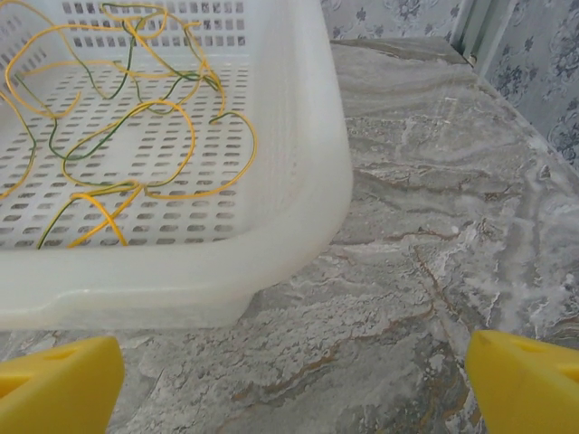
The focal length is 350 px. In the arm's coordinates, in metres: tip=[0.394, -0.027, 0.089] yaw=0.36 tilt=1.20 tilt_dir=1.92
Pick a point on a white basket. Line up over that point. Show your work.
White basket: pixel (177, 278)
Spot straight below the gripper: (294, 351)
Gap right in the image ~ -0.023 m
Gap up in the image ~ 0.001 m
Image right, in the arm's axes = (cos(yaw), sin(yaw)) = (cos(0.36), sin(0.36)) = (0.936, 0.352)
Image up, in the arm's axes = (-sin(yaw), cos(yaw)) = (-0.352, 0.936)
Move = gap right * image right + gap up * image up = -0.023 * (0.936, 0.352) + 0.001 * (-0.352, 0.936) = (-0.022, -0.007) m
New position = tip + move = (0.394, -0.027) + (-0.022, -0.007) = (0.372, -0.034) m
Distance to move = sqrt((-0.022)**2 + (-0.007)**2) = 0.023 m
Lined up before moving (within 0.02 m)? 0.023 >= 0.02, so no
